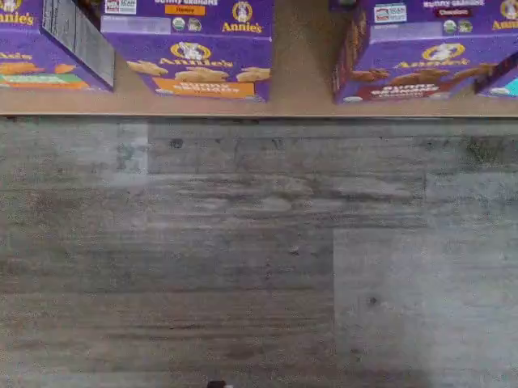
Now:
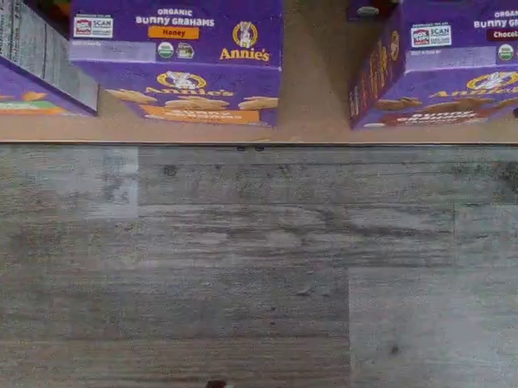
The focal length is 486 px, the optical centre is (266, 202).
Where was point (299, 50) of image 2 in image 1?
[289, 36]
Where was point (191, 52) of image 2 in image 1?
[199, 26]
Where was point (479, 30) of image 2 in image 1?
[428, 8]
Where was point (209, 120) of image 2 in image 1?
[211, 93]
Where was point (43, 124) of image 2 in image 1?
[67, 99]
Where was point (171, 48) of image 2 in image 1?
[183, 22]
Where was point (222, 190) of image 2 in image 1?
[222, 161]
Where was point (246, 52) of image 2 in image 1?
[243, 25]
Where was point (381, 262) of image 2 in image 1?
[362, 224]
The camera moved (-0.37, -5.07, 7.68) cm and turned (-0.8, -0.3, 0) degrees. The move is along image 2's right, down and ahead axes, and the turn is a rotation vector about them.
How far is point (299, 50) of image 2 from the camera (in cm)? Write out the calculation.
In image 1: (289, 36)
Lens distortion: small
Corrected for the turn = (289, 36) rotated by (0.8, 0.3, 0) degrees = (292, 28)
Shift in y = 28 - 50 = -22 px
Pixels from centre = 28 - 202 = -174 px
Depth = (focal length × move down - pixels from centre × move ahead) / shift = (486 × (-5.07) - (-174) × 7.68) / (-22) = (-2464.02 - (-1336.32)) / (-22) = -1127.7 / (-22) = 51.3 cm
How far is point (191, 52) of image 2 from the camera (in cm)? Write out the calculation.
In image 1: (199, 26)
Lens distortion: small
Corrected for the turn = (199, 26) rotated by (0.8, 0.3, 0) degrees = (201, 18)
Shift in y = 18 - 52 = -34 px
Pixels from centre = 18 - 202 = -184 px
Depth = (focal length × move down - pixels from centre × move ahead) / shift = (486 × (-5.07) - (-184) × 7.68) / (-34) = (-2464.02 - (-1413.12)) / (-34) = -1050.9 / (-34) = 30.9 cm
